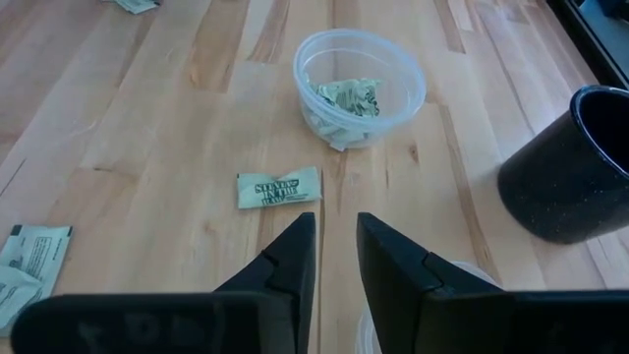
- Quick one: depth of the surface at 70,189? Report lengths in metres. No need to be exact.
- The surface at 70,189 sits about 0.21 metres away.
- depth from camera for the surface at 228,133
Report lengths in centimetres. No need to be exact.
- It's about 26 centimetres away.
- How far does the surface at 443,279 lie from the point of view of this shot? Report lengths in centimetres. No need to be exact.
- That's 6 centimetres.
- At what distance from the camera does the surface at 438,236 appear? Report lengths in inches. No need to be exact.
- That's 10 inches.
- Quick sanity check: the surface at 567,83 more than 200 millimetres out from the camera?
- yes
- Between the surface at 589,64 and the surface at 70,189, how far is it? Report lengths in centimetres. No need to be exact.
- Just about 60 centimetres.
